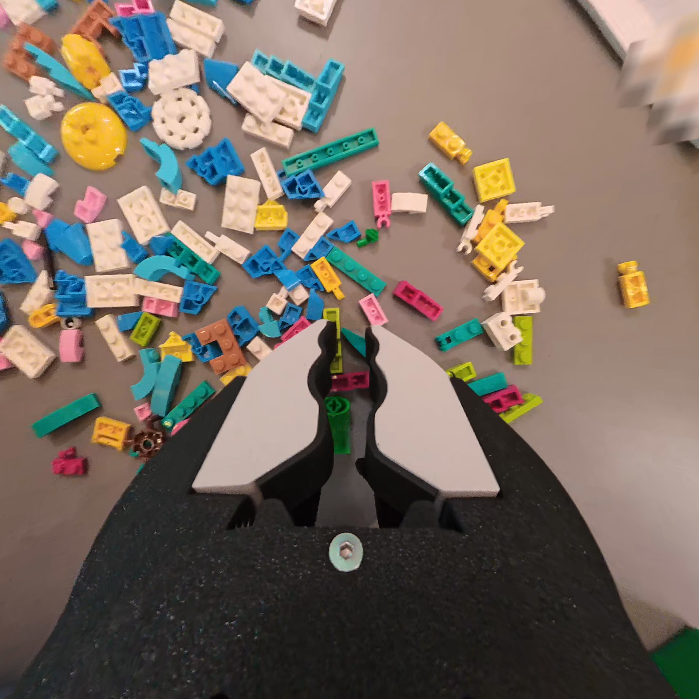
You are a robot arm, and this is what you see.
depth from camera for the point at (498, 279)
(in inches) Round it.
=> 6
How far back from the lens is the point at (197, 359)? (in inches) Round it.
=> 6
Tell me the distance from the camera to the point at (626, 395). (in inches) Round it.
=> 6
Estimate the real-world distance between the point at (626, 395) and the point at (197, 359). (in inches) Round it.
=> 9
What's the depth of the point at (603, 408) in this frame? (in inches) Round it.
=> 6
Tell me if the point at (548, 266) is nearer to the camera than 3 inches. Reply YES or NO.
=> NO
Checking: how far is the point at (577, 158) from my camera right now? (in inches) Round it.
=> 6
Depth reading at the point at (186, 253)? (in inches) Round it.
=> 6
